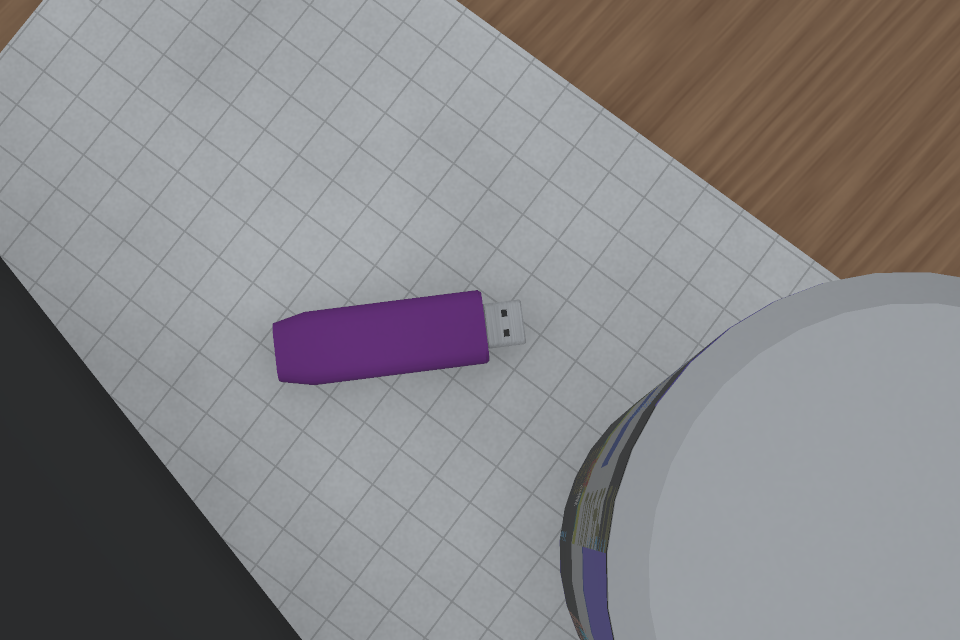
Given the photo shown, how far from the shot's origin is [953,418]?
16.4 centimetres

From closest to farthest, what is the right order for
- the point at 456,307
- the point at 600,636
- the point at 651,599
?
the point at 651,599
the point at 600,636
the point at 456,307

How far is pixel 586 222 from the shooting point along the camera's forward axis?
0.955ft

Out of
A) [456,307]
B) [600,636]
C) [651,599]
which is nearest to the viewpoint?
[651,599]

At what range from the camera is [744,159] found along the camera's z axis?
0.966 ft

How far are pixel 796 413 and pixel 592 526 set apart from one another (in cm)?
4.1

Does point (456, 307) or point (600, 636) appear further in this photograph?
point (456, 307)

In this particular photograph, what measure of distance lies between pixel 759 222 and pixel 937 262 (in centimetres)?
3.4

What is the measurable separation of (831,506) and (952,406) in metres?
0.02

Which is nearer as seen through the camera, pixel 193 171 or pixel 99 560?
pixel 99 560

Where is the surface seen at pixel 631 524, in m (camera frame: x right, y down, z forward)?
(0.016, 0.022, 0.165)

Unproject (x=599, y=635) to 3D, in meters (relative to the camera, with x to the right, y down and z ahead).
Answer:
(0.015, 0.039, 0.191)

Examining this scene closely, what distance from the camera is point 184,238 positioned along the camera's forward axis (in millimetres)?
291

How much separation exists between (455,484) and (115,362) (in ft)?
0.22

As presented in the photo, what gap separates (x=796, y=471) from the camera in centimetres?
16.4

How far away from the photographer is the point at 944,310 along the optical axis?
0.17m

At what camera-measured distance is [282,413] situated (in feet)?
0.94

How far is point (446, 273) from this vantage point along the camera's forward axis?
0.951ft

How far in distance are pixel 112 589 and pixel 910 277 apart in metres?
0.10

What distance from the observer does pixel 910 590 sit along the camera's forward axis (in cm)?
16.2

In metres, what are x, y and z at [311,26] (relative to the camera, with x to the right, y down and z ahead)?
(-0.032, -0.056, 0.296)
